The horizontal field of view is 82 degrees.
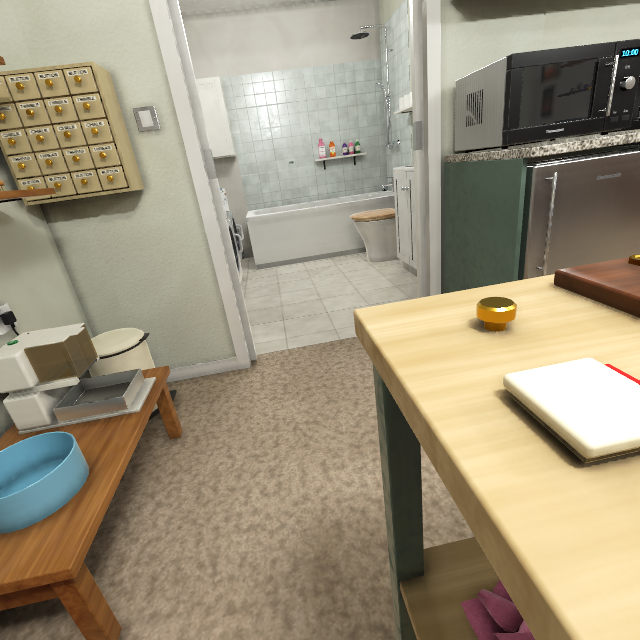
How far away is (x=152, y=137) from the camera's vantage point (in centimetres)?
151.0

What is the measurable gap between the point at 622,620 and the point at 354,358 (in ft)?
5.878

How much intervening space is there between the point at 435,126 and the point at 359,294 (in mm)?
1338

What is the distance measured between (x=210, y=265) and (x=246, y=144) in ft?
9.529

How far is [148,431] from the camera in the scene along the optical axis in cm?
155.0

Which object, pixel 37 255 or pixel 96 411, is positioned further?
pixel 37 255

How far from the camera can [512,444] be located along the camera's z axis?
17.6 cm

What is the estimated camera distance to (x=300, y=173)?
4268 millimetres

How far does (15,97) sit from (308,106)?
10.856 feet

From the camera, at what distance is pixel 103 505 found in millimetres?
834

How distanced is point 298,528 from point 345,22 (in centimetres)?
460.3

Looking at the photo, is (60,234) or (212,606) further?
(60,234)

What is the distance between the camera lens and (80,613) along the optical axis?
0.763m

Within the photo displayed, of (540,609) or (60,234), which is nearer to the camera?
(540,609)

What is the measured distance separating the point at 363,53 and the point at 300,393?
394.2 cm

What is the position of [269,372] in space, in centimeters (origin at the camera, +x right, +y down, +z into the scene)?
(-25.8, 26.8, 187.5)

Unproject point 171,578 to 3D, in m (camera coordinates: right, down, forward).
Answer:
(-0.387, 0.673, 0.956)

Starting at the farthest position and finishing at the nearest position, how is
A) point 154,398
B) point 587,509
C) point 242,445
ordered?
point 242,445
point 154,398
point 587,509

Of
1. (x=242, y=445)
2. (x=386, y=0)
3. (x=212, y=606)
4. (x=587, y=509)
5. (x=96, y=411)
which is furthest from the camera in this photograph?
(x=386, y=0)

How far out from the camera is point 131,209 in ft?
5.237

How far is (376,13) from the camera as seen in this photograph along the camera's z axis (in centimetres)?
381.2

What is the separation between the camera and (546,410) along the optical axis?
6.84 inches

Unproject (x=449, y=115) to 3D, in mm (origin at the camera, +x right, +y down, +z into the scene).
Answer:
(580, -916, 1645)
